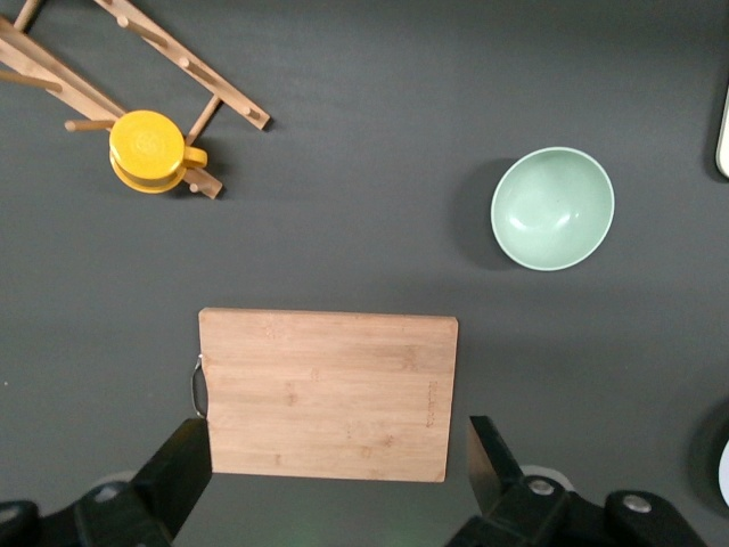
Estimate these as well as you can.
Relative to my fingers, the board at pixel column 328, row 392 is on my left.
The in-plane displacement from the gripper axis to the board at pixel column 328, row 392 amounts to 2 inches to the left and 5 inches down.
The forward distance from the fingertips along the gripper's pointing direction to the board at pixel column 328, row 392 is 16 inches.
